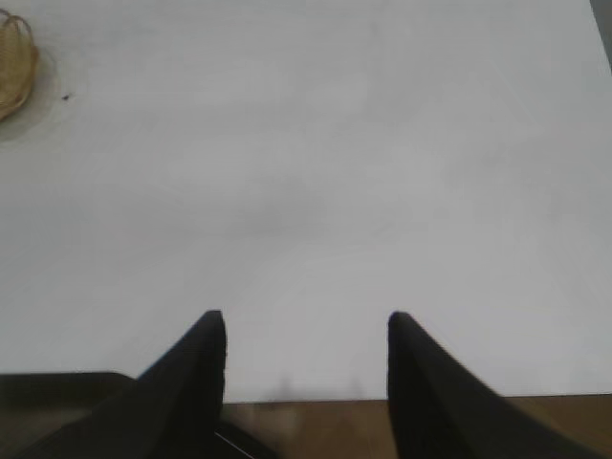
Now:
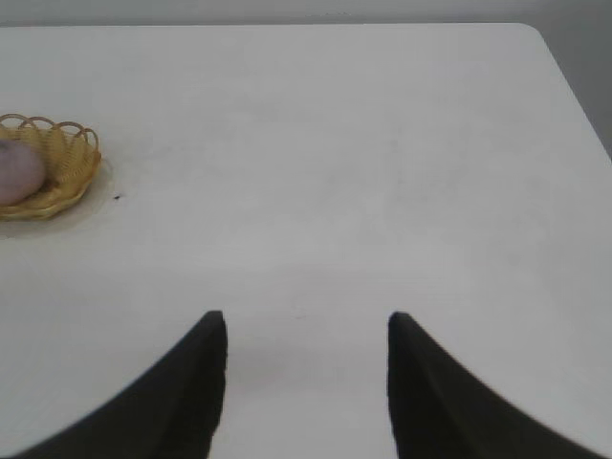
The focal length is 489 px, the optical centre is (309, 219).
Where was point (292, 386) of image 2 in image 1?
[264, 302]
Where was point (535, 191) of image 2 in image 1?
[516, 87]
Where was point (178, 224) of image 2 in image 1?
[137, 130]
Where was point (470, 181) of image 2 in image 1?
[450, 75]
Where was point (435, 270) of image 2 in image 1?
[406, 180]
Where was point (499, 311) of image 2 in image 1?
[464, 222]
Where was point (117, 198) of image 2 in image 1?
[66, 98]
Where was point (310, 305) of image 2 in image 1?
[280, 221]
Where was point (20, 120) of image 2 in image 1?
out of view
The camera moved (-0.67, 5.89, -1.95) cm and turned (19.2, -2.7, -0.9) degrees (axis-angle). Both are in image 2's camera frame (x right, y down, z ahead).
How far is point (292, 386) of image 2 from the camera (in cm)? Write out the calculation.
In image 1: (264, 302)
Lens distortion: small
With the camera's turn undone = (264, 302) rotated by (-19.2, 2.7, 0.9) degrees = (280, 487)
Shift in y = 487 − 386 = 101 px
Pixels from centre = 487 − 219 = 268 px
Depth = (focal length × move down − pixels from centre × move ahead) ÷ shift = (489 × 5.89 − 268 × (-1.95)) ÷ 101 = (2880.21 − (-522.6)) ÷ 101 = 3402.81 ÷ 101 = 33.7 cm
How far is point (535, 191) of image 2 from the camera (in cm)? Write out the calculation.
In image 1: (516, 87)
Lens distortion: small
With the camera's turn undone = (516, 87) rotated by (-19.2, 2.7, 0.9) degrees = (538, 256)
Shift in y = 256 − 191 = 65 px
Pixels from centre = 256 − 219 = 37 px
Depth = (focal length × move down − pixels from centre × move ahead) ÷ shift = (489 × 5.89 − 37 × (-1.95)) ÷ 65 = (2880.21 − (-72.15)) ÷ 65 = 2952.36 ÷ 65 = 45.4 cm
